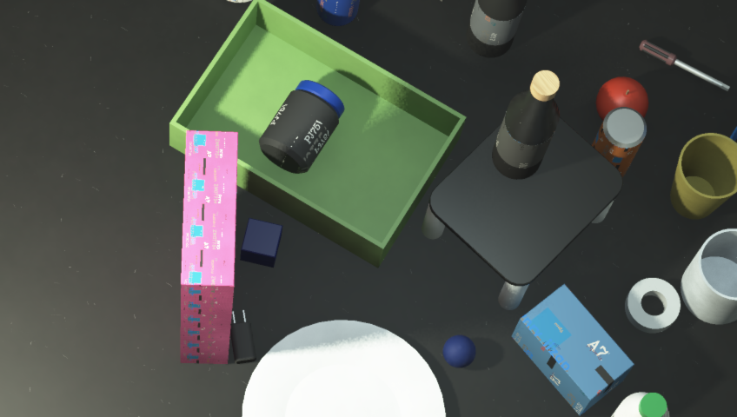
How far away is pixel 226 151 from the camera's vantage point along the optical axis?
99.61 inches

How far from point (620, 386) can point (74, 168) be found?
28.20 inches

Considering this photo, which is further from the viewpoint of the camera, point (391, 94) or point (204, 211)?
point (391, 94)

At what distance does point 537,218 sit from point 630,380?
0.24m

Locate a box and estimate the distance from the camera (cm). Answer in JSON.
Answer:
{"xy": [208, 246], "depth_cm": 249.3}

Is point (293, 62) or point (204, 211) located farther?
point (293, 62)

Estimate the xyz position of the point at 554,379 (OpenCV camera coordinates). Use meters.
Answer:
(0.223, 0.205, 2.781)

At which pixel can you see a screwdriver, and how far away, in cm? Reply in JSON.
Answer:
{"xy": [673, 60], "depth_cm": 293.9}

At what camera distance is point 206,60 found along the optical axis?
2.90 meters

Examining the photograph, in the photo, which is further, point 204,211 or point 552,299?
point 552,299

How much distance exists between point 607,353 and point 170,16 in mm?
697

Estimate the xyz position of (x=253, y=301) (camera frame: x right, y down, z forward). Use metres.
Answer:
(-0.139, 0.112, 2.806)

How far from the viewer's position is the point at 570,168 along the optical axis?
2.78 m

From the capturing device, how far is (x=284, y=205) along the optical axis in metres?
2.82

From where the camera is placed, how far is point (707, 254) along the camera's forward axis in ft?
9.37

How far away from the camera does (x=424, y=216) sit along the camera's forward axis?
285.9 cm

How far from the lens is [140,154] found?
285.7 cm

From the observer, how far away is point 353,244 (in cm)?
280.7

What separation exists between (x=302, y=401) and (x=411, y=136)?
368 mm
